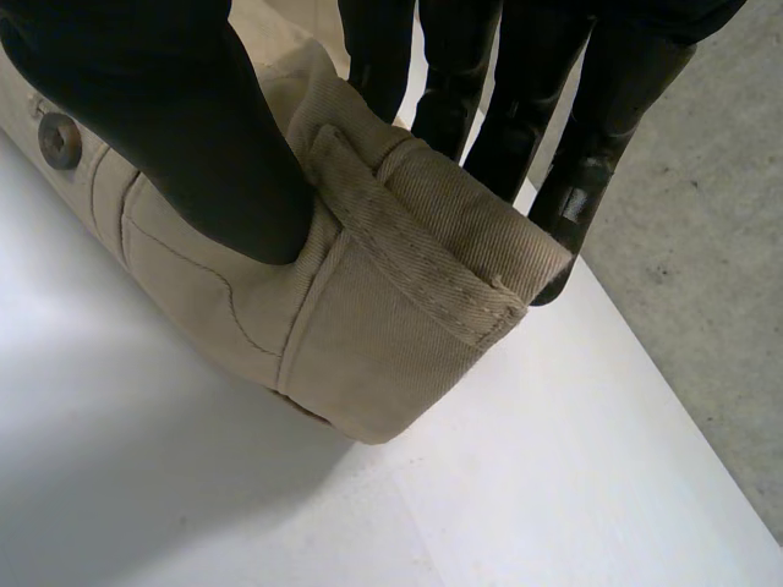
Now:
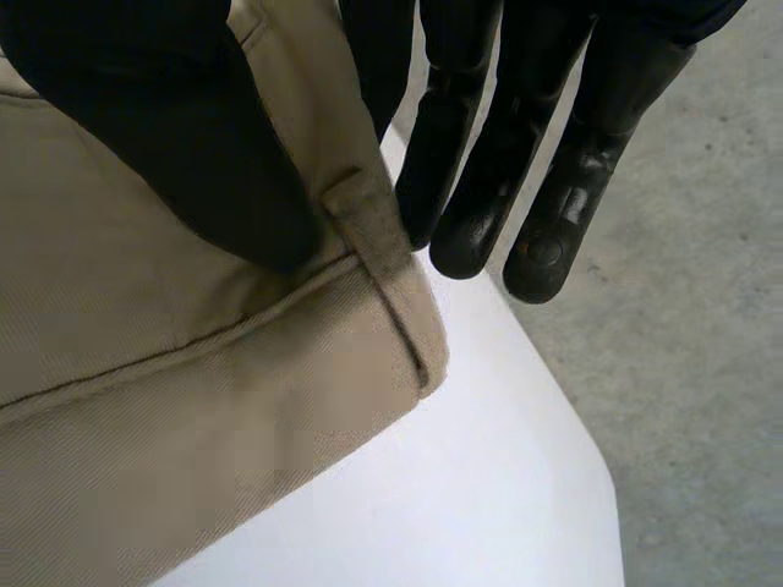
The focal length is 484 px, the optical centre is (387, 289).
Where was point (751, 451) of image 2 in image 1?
out of view
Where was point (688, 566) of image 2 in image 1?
out of view
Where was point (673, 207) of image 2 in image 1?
out of view
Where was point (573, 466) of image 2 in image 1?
out of view
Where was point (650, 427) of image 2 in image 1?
out of view
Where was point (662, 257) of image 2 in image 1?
out of view
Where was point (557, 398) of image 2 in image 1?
[759, 531]
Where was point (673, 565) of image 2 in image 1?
out of view
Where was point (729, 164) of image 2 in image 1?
out of view
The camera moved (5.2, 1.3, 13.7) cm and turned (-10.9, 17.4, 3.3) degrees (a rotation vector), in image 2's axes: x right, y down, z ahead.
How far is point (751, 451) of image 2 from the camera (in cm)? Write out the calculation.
Match in image 1: out of view, so can't triangulate
Depth ≈ 54.3 cm
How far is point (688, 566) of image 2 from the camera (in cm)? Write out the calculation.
Match in image 1: out of view, so can't triangulate
Depth ≈ 60.4 cm
